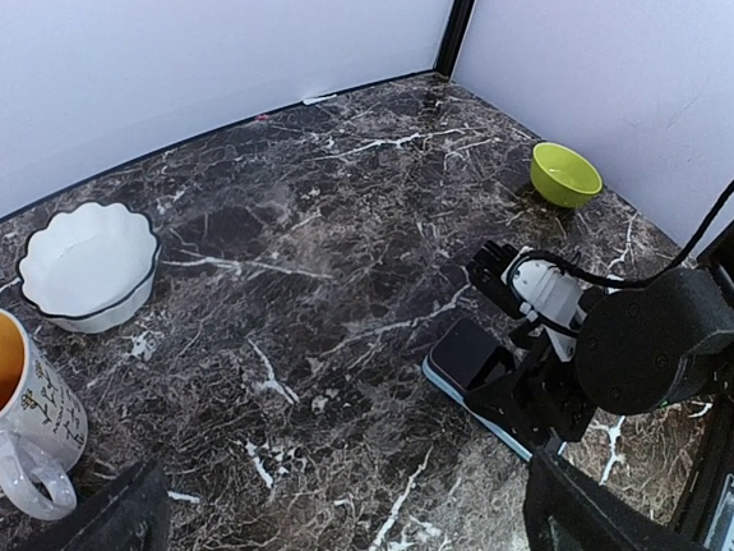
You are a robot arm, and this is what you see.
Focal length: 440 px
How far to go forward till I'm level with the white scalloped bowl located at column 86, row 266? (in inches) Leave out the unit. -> 11
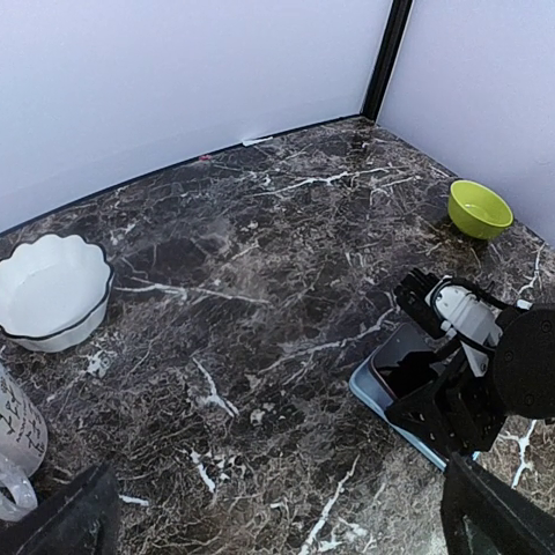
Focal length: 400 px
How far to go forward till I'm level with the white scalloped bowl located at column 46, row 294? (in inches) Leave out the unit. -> 11
